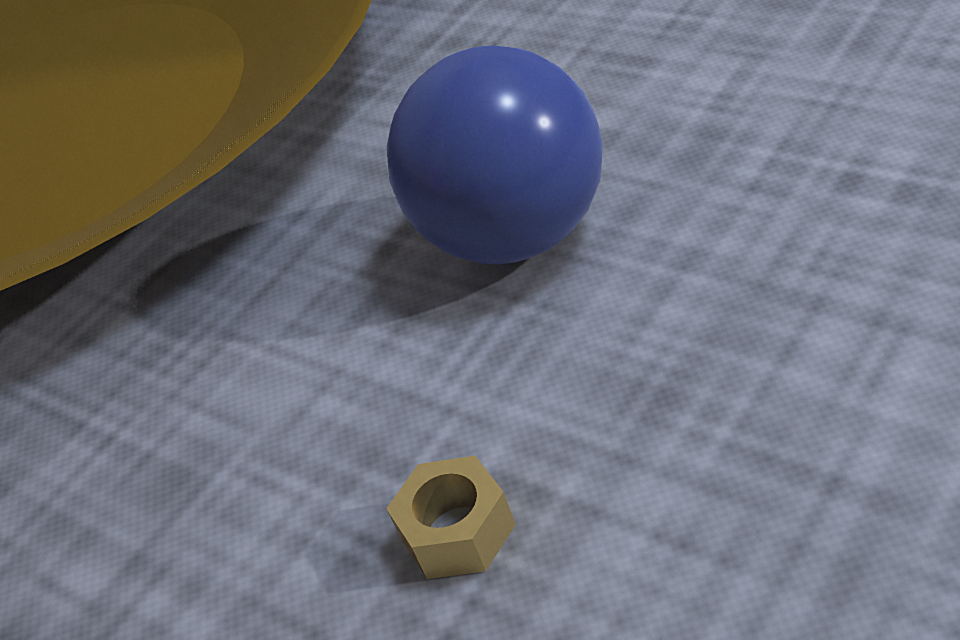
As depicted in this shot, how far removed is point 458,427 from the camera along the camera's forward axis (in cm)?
21.3

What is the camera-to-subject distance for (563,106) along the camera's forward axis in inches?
8.58

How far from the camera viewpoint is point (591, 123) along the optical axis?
0.734ft

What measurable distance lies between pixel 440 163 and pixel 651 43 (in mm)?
89

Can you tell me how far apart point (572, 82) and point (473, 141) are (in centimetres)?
2.5

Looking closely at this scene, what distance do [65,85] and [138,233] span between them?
0.247ft

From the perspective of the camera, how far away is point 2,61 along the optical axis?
1.159ft

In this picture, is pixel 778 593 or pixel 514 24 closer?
pixel 778 593

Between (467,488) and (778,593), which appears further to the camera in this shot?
(467,488)

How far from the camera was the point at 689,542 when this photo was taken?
18.5 cm

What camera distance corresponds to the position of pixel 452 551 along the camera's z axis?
0.612ft

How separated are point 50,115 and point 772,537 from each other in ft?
0.735

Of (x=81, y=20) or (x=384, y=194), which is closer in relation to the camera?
(x=384, y=194)

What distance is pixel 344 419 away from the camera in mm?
222

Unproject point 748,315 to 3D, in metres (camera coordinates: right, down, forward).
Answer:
(0.046, -0.001, 0.215)

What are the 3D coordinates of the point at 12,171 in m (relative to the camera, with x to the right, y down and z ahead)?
(-0.114, -0.036, 0.307)

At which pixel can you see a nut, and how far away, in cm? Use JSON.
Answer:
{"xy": [441, 497], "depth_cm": 19.8}

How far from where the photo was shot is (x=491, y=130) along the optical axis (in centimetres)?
21.3
